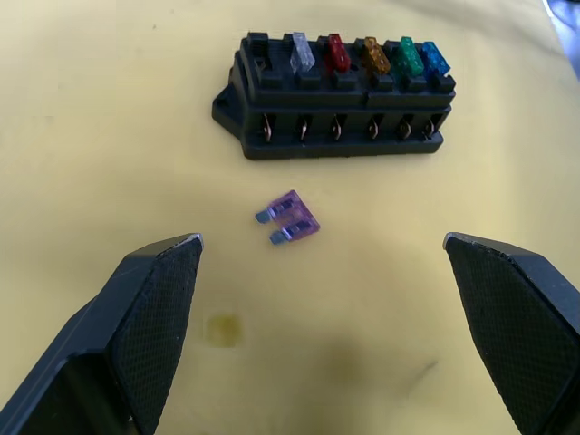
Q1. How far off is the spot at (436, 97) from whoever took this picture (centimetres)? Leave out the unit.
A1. 15.3

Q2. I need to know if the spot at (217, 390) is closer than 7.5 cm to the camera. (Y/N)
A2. N

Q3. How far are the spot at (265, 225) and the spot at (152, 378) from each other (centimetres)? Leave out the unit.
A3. 7.2

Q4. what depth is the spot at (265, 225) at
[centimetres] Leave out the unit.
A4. 13.2

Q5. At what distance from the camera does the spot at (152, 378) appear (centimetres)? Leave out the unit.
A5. 6.8

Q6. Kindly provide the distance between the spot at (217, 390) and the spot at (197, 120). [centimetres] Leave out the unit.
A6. 10.9

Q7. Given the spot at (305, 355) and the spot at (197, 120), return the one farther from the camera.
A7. spot at (197, 120)

